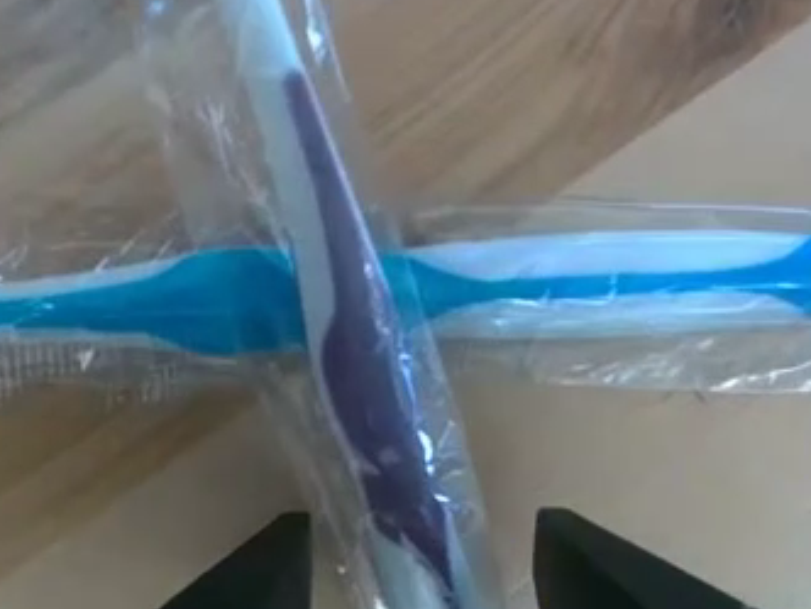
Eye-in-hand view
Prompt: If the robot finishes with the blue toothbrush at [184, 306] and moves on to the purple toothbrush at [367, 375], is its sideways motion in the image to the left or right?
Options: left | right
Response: right

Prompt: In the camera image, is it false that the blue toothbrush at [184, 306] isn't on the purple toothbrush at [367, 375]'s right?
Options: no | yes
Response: no

